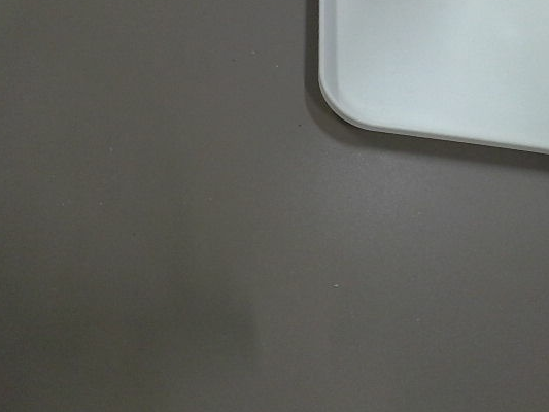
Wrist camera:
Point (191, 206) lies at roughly 26 cm from the camera.
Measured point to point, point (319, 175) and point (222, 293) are 9 cm apart.
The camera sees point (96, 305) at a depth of 24 cm.
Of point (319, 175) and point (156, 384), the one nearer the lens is point (156, 384).
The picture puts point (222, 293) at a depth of 25 cm.
